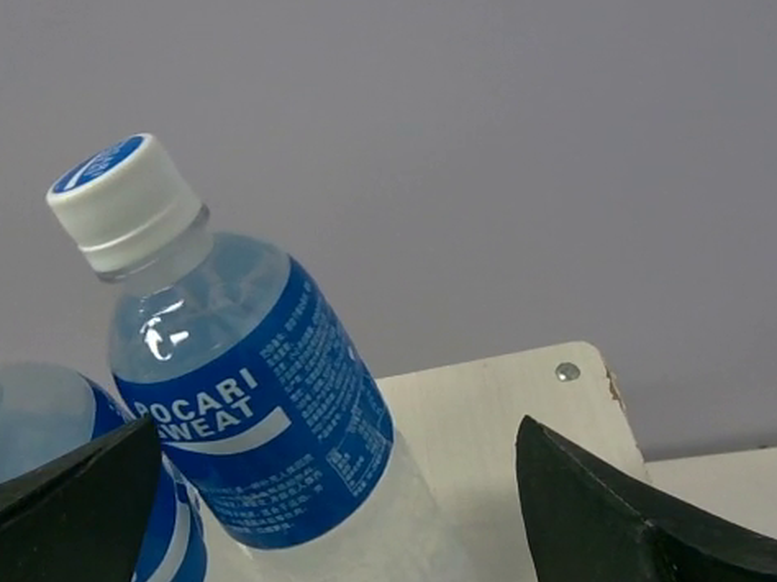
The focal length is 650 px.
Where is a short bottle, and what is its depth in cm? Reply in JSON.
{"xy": [233, 350], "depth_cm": 14.2}
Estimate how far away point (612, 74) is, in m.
0.36
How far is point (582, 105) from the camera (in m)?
0.38
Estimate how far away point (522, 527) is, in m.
0.28
